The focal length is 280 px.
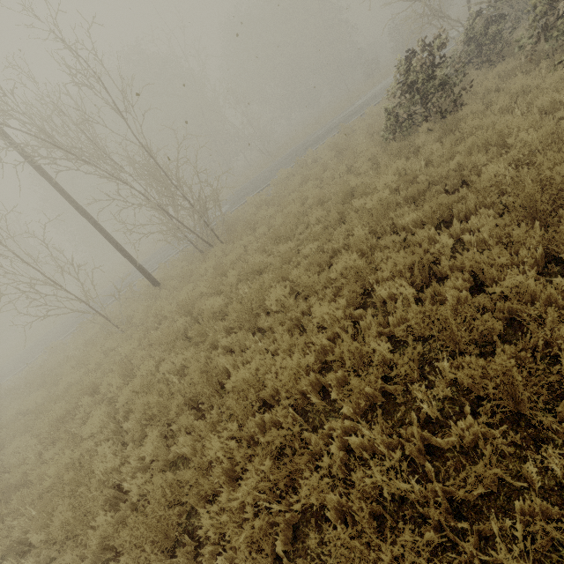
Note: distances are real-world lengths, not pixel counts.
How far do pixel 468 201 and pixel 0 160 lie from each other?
1312 cm

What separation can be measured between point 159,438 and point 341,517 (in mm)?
3622

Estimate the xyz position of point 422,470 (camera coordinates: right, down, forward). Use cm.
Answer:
(141, 188, 282)

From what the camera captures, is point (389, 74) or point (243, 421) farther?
point (389, 74)

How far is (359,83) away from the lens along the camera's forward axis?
34500mm

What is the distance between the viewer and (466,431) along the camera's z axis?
267 centimetres

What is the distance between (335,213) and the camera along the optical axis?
7.87 meters

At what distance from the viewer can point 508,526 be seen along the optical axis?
2141 mm

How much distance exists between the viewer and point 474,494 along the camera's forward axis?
7.69 feet

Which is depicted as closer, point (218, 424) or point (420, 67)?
point (218, 424)

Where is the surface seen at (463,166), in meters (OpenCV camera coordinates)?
(3.90, -2.48, 6.05)

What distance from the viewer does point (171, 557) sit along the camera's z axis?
3.59 m

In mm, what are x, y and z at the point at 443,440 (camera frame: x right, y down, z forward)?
(1548, 1514, 2699)

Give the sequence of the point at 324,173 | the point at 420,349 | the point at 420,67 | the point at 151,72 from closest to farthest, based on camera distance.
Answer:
the point at 420,349
the point at 420,67
the point at 324,173
the point at 151,72

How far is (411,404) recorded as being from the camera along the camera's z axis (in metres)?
3.36

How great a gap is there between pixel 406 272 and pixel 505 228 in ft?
4.79

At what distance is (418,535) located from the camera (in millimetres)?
2490

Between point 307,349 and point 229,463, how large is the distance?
6.50 feet

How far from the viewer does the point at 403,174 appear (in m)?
7.60

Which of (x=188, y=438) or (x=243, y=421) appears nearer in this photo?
(x=243, y=421)

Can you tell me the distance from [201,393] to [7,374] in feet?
71.4

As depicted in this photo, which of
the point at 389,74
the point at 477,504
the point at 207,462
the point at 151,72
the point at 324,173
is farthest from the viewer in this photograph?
the point at 151,72

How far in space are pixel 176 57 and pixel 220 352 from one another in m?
32.3
